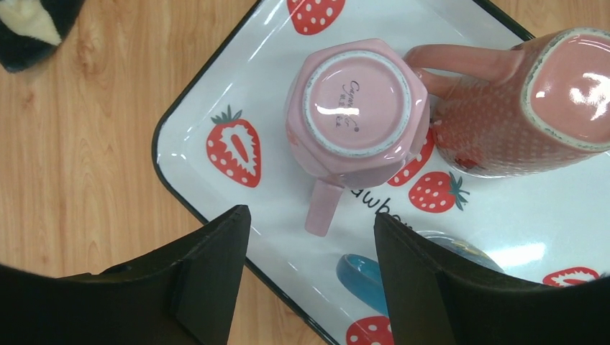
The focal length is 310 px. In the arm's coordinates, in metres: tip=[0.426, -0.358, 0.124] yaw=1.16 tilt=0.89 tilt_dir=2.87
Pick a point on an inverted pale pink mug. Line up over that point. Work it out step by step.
Inverted pale pink mug: pixel (357, 108)
Going straight down, the gripper lands at: (318, 208)
Gap right in the picture ≈ 0.022 m
Gap up in the picture ≈ 0.049 m
Picture right, in the arm's axes = (cos(yaw), sin(yaw)) = (cos(1.16), sin(1.16)) = (0.399, 0.917)
Picture up, in the arm's axes = (-sin(yaw), cos(yaw)) = (-0.917, 0.399)
Move = gap right × picture right + gap up × picture up = 0.022 × (0.399, 0.917) + 0.049 × (-0.917, 0.399) = (-0.036, 0.040) m
Target = tip + move = (0.426, -0.358) + (-0.036, 0.040) = (0.390, -0.318) m
Length of the move = √((-0.036)² + 0.040²) = 0.054 m
Lined up already (within 0.02 m)? 0.054 ≥ 0.02, so no
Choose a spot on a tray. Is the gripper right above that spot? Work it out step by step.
Tray: pixel (231, 85)
Going straight down, the gripper lands at: (318, 208)
Gap right in the picture ≈ -0.084 m
Gap up in the picture ≈ 0.092 m
Picture right, in the arm's axes = (cos(yaw), sin(yaw)) = (cos(1.16), sin(1.16)) = (0.399, 0.917)
Picture up, in the arm's axes = (-sin(yaw), cos(yaw)) = (-0.917, 0.399)
Move = gap right × picture right + gap up × picture up = -0.084 × (0.399, 0.917) + 0.092 × (-0.917, 0.399) = (-0.118, -0.040) m
Target = tip + move = (0.426, -0.358) + (-0.118, -0.040) = (0.308, -0.398) m
Length of the move = √((-0.118)² + (-0.040)²) = 0.125 m
Lined up (within 0.02 m)? 0.125 ≥ 0.02, so no
